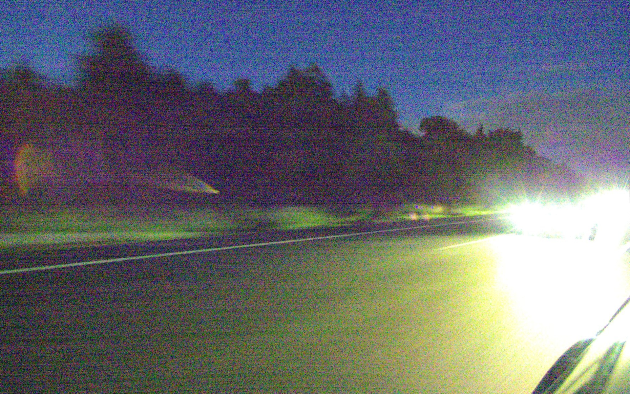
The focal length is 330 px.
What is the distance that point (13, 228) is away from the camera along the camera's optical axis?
30.5ft

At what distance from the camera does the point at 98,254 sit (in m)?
8.24

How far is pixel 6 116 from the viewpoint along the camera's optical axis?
14.0 meters

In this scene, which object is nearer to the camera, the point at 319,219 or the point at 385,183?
the point at 319,219

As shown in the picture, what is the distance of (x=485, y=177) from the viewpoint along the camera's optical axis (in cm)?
4175

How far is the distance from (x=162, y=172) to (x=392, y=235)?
11.6 metres

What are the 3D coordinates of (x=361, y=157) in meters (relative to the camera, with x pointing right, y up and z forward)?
(4.38, 3.01, 28.10)

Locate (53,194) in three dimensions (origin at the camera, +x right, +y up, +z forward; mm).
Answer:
(-10165, -60, 12870)

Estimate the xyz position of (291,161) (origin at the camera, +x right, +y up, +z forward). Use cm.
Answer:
(-128, 199, 2135)

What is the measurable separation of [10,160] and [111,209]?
385cm

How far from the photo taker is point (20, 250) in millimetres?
8697

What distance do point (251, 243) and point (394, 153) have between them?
2291 centimetres

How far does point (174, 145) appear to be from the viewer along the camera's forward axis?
17398 millimetres

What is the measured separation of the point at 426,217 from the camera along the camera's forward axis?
71.7 ft

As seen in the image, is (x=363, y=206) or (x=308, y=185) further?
(x=308, y=185)

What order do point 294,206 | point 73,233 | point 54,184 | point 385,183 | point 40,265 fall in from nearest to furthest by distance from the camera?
point 40,265, point 73,233, point 54,184, point 294,206, point 385,183

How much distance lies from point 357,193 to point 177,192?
12.9 metres

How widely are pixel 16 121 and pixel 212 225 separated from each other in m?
8.79

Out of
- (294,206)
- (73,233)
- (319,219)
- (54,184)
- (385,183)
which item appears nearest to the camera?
(73,233)

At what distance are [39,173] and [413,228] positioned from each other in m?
15.8

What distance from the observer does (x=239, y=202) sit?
17443 mm

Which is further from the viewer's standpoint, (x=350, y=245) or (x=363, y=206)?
(x=363, y=206)

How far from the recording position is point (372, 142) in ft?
104
